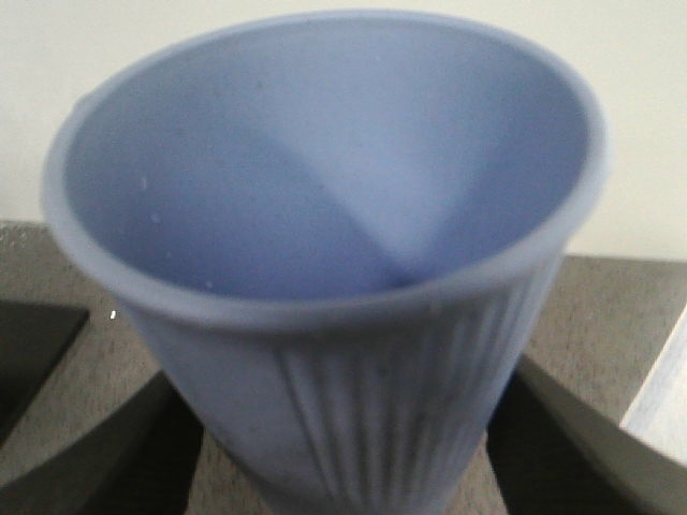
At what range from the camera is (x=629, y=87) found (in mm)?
346

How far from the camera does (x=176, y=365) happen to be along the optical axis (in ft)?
0.232

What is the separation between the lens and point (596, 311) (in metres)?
0.381

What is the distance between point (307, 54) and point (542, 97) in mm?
49

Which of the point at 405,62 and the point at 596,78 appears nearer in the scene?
the point at 405,62

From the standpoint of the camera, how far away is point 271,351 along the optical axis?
0.058m

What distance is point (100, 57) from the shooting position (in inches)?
15.00

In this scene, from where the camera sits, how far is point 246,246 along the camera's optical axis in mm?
125

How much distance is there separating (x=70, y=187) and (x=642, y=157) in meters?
0.389

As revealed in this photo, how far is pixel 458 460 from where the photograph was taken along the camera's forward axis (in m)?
0.086

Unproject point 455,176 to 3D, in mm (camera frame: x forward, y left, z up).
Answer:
(109, -22, 15)

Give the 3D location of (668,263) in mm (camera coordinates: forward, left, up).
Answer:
(423, -256, -13)

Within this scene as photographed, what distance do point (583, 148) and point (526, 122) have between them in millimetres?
18

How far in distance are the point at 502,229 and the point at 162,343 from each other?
62 millimetres

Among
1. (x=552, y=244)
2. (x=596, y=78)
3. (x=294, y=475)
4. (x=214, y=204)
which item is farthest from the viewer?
(x=596, y=78)

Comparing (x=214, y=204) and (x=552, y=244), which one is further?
(x=214, y=204)

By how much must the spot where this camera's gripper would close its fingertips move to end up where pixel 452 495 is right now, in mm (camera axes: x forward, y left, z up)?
(-27, -17, -11)

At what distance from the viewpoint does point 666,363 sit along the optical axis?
0.344m

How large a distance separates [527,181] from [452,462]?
0.050 m

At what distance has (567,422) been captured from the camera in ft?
0.264

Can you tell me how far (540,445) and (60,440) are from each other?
302 millimetres

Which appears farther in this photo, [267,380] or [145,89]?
[145,89]

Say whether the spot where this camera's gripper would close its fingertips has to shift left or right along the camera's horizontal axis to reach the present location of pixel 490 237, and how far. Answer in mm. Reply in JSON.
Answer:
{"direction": "right", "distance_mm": 27}

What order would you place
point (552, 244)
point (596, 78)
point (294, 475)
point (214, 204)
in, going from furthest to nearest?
point (596, 78) → point (214, 204) → point (294, 475) → point (552, 244)

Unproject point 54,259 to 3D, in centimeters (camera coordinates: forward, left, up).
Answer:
(42.6, 23.6, -1.0)

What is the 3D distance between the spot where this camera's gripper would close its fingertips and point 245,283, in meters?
0.036

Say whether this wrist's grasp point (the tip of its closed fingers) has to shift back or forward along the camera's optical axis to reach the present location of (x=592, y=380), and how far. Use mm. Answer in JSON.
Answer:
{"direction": "forward", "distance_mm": 217}
